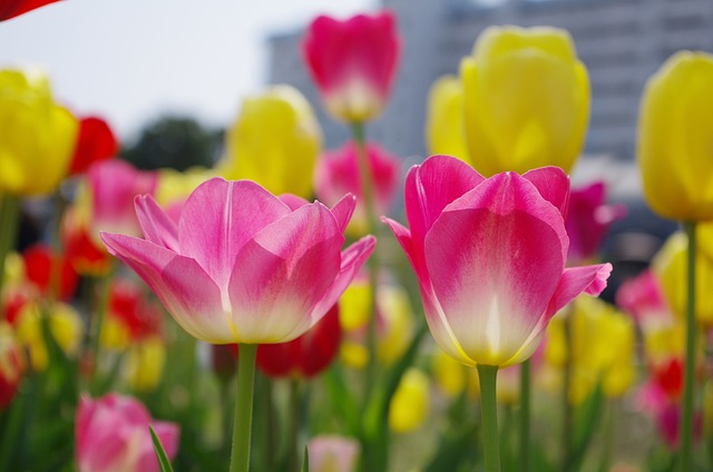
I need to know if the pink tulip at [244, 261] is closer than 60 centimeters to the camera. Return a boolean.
true
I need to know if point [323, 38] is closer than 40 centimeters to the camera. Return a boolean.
false
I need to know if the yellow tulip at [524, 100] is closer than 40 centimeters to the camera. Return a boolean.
false
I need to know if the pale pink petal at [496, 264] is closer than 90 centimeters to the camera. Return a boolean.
true
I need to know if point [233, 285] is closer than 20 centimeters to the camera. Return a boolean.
false
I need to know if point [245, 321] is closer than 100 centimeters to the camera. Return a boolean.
true
